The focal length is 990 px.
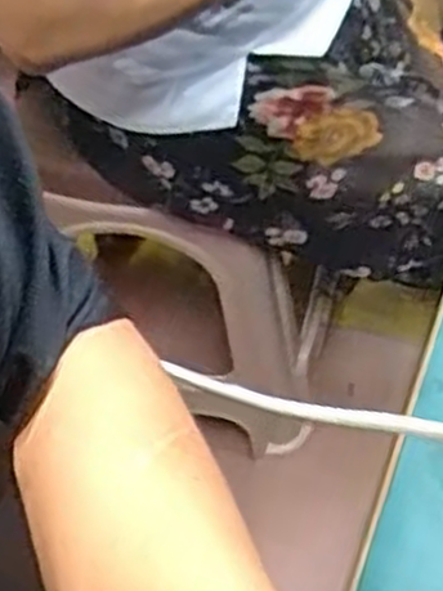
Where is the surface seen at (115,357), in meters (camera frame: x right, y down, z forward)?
(-0.040, 0.023, 0.378)

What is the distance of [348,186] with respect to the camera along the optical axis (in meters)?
0.878

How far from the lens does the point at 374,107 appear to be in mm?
883

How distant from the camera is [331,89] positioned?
2.789 feet

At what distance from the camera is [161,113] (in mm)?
861

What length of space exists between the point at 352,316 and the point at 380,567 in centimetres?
81.6

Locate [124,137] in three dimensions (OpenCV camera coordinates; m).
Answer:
(-0.085, -0.141, 0.893)

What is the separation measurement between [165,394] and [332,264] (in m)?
0.613

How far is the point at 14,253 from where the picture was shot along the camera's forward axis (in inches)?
13.23

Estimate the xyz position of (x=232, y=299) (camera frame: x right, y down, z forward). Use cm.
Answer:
(1.2, 0.4, 105.2)

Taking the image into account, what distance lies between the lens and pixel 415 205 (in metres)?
0.902

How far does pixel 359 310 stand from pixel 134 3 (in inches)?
24.57

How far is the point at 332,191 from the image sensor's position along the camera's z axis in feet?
2.901

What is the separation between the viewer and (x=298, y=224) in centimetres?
92.8

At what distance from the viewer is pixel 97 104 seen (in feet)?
2.878
